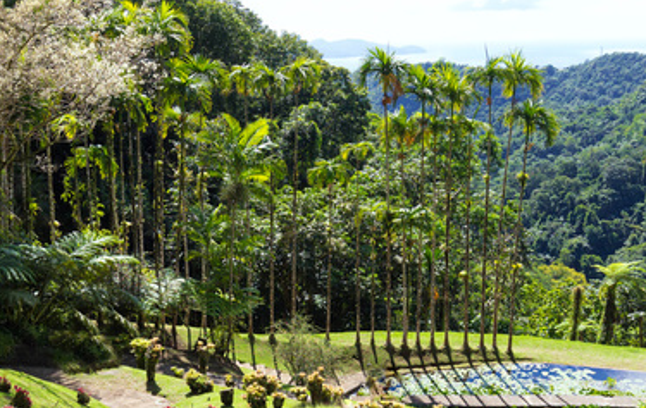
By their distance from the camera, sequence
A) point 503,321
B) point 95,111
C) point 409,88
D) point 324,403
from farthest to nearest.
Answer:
1. point 503,321
2. point 409,88
3. point 95,111
4. point 324,403

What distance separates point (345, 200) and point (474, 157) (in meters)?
11.2

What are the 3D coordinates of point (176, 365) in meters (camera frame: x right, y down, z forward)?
(-3.88, 4.29, 18.41)

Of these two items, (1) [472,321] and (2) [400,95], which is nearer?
(2) [400,95]

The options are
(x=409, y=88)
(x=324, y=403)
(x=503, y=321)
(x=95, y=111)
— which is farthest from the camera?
(x=503, y=321)

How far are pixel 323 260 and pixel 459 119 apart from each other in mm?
9249

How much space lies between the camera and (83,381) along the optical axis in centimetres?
1425

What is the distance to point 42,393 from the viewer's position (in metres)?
11.7

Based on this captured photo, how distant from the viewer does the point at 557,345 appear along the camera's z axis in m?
28.7

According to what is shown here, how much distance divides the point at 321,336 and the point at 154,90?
1051 cm

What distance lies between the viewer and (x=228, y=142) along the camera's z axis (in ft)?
71.6

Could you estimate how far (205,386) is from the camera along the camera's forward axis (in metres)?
14.0

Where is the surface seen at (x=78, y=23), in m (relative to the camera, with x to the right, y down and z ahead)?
(-5.76, -4.23, 16.87)

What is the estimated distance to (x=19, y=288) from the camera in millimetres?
15046

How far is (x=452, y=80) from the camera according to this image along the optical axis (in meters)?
26.2

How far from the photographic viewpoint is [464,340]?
2823 cm

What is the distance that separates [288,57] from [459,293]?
18.6 m

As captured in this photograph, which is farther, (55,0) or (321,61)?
(321,61)

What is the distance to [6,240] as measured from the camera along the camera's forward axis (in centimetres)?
1910

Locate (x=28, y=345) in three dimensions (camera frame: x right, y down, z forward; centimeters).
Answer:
(-647, 310, 1519)

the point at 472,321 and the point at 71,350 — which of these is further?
the point at 472,321

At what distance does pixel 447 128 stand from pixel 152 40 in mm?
12043

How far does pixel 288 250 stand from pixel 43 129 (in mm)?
15229
